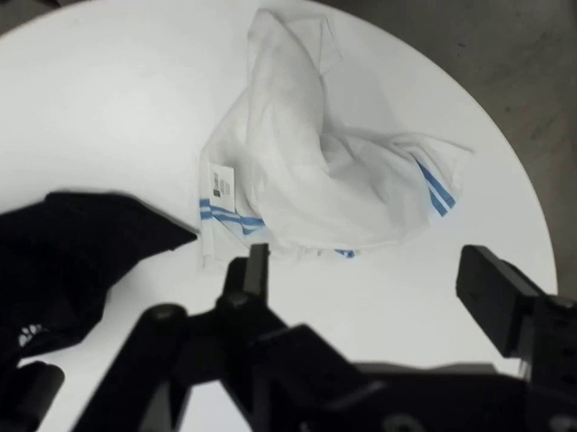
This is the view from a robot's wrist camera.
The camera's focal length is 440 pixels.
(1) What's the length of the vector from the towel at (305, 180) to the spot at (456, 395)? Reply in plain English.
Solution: A string stretched from the towel at (305, 180) to the spot at (456, 395) would measure 42.5 centimetres.
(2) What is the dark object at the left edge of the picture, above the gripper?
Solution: It looks like a piece of black cloth with a small white print on it.
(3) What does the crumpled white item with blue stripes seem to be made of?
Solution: It seems to be made of woven fabric.
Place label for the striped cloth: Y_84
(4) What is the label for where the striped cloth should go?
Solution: The striped cloth should go to the place labelled Y_84.
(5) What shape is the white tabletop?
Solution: Round, with a curved edge
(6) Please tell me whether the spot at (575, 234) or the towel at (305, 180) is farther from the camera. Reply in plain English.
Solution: Comparing the spot at (575, 234) with the towel at (305, 180), the object at greater depth is the spot at (575, 234).
